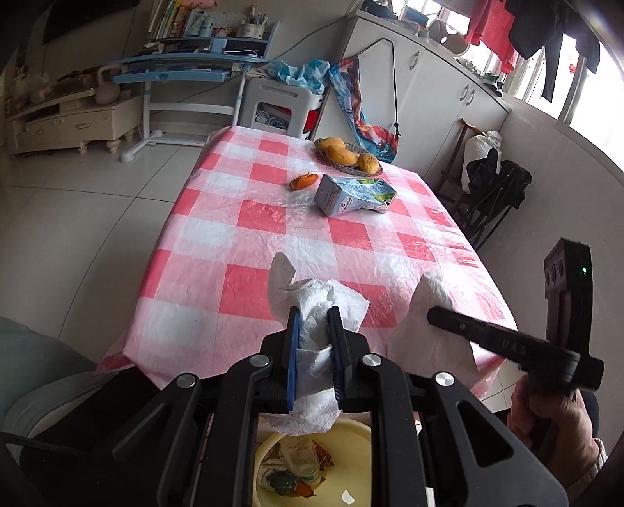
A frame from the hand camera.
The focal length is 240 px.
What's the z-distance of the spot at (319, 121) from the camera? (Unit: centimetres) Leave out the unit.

115.4

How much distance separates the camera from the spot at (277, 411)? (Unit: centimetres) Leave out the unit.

6.3

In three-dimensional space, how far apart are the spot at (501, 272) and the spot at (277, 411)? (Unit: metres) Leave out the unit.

1.499

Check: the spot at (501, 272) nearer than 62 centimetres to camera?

no

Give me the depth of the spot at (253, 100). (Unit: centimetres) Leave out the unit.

103.1

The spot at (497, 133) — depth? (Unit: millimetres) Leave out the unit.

1067

